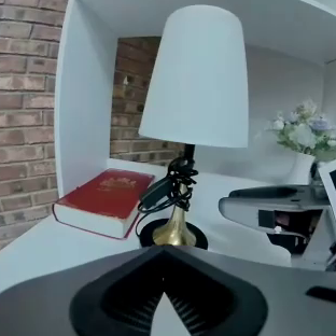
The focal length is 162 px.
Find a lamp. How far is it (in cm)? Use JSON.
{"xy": [194, 77], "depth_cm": 16.0}
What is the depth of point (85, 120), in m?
0.40
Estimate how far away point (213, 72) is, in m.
0.16
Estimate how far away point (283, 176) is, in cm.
66.6
